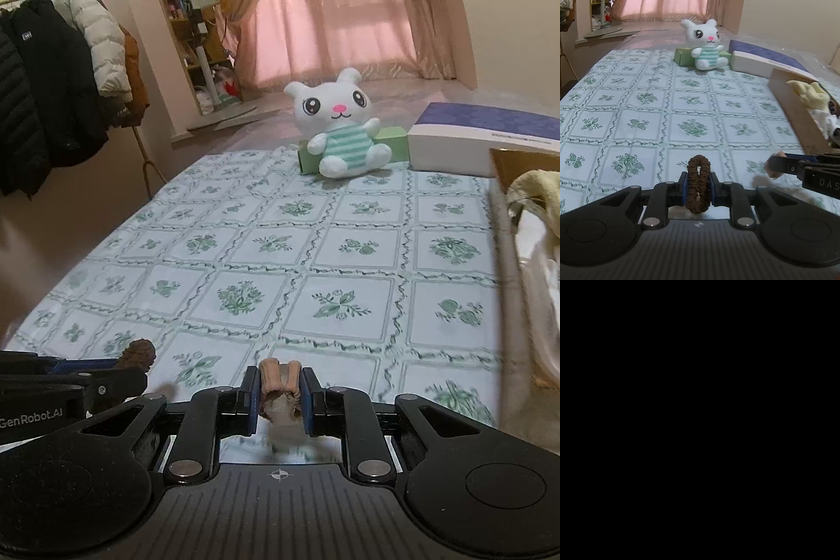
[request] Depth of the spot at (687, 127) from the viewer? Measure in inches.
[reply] 11.2
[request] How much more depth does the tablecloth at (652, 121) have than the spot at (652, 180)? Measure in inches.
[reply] 3.0
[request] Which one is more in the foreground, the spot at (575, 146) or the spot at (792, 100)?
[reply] spot at (575, 146)
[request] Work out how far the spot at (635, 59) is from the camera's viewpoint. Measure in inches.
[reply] 19.1
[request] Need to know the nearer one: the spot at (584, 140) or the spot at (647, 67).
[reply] spot at (584, 140)
